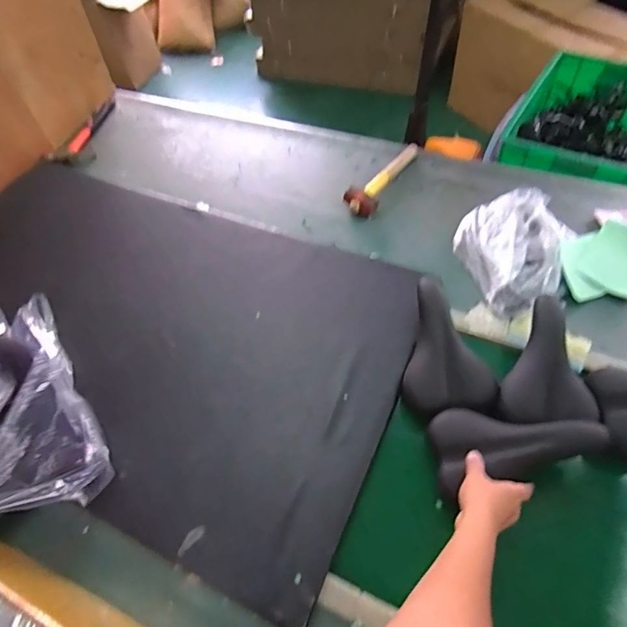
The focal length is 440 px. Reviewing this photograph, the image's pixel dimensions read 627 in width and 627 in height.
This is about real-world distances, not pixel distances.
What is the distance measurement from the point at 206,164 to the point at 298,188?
0.936 ft

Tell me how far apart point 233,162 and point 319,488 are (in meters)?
0.91

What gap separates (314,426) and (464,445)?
0.25 meters

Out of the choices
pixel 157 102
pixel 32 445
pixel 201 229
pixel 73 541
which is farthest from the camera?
pixel 157 102

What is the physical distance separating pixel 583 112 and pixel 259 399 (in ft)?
4.49

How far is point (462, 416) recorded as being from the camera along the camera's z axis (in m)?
0.73

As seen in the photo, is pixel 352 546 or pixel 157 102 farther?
pixel 157 102

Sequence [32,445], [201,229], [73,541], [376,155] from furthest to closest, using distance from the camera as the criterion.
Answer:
[376,155] > [201,229] > [73,541] > [32,445]

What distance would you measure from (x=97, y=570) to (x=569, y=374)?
2.714 ft

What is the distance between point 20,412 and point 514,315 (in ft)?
2.85

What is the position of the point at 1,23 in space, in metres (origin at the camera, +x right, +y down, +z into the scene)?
(-0.812, -0.756, 1.150)

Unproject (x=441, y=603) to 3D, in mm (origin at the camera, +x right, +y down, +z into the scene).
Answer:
(120, 271, 412)

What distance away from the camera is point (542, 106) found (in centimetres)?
143.5

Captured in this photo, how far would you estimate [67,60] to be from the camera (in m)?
1.30

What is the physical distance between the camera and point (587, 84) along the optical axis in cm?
142.6

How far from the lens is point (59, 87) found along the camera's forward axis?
52.76 inches

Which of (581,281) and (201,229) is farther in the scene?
(201,229)

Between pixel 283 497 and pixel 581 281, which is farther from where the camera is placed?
pixel 581 281

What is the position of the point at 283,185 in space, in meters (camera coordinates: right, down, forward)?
(-0.081, -0.342, 1.182)

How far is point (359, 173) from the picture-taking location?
3.830ft

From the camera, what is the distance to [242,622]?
653 millimetres

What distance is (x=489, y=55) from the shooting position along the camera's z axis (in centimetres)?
212.3

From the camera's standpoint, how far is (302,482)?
0.75 metres
